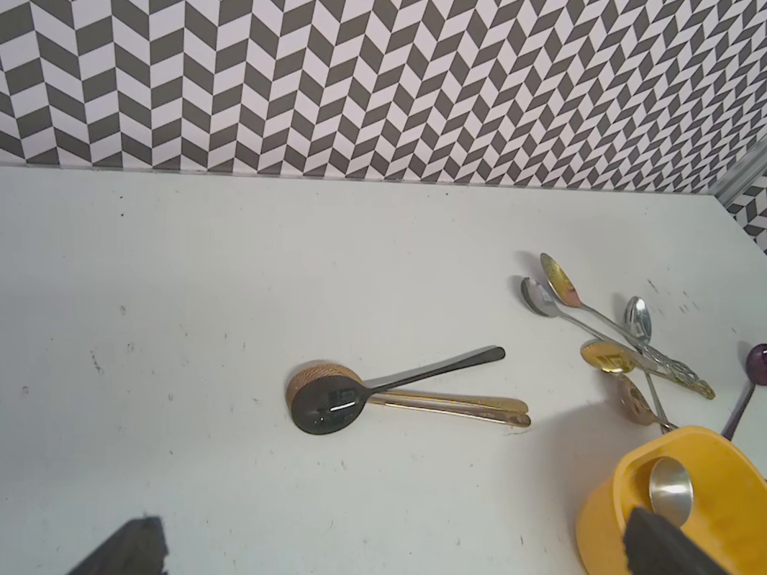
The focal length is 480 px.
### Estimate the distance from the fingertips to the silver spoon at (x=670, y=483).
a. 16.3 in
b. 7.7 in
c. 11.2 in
a

